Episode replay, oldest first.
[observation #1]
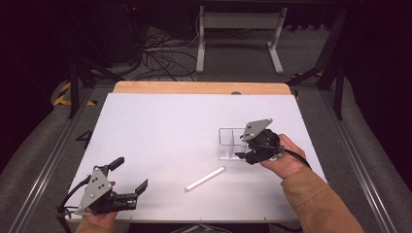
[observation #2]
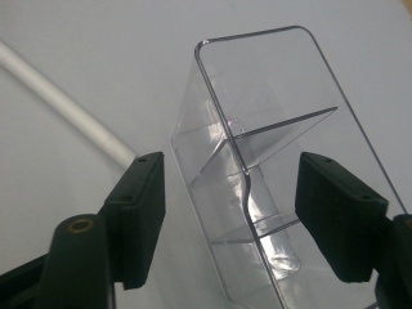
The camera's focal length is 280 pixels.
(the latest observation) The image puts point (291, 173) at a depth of 0.228 meters.
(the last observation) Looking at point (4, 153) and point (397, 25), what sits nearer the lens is point (4, 153).
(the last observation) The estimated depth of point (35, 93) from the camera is 0.195 meters.
